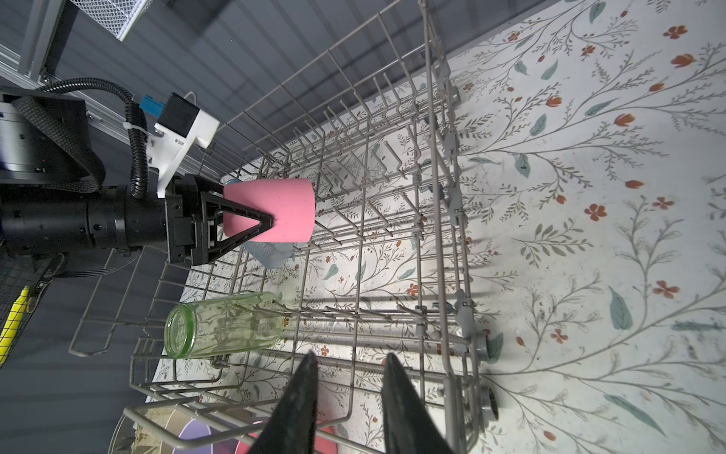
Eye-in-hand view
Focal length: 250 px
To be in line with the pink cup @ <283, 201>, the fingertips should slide 3.0 inches to the left.
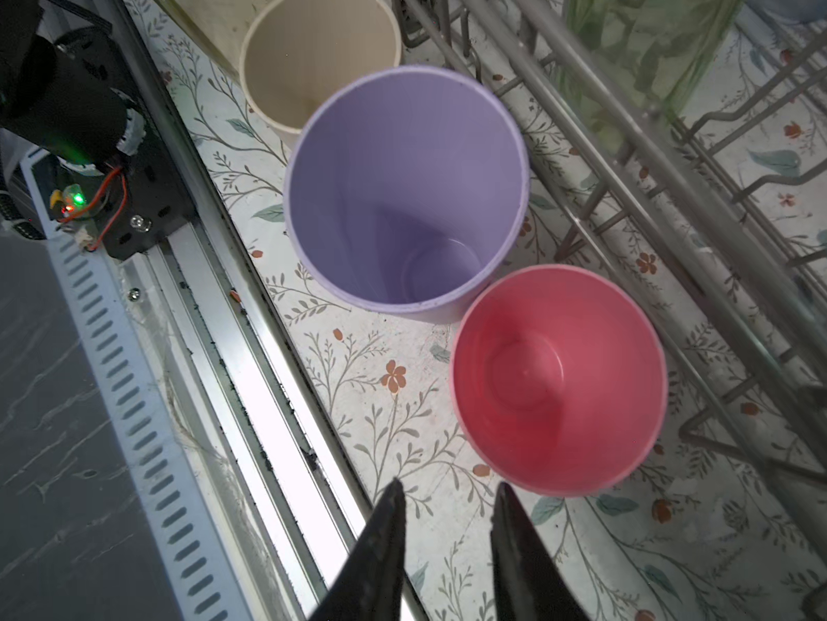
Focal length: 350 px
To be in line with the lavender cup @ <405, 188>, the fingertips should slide 0.8 inches to the left.
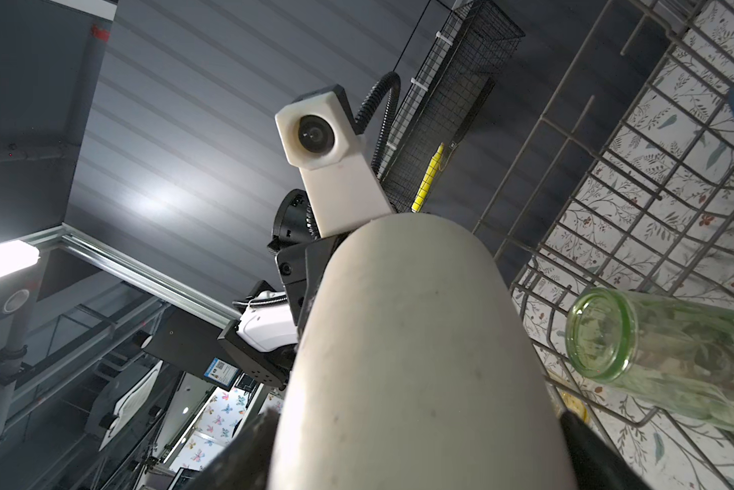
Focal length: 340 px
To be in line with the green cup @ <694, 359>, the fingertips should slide 6.9 inches to the right.
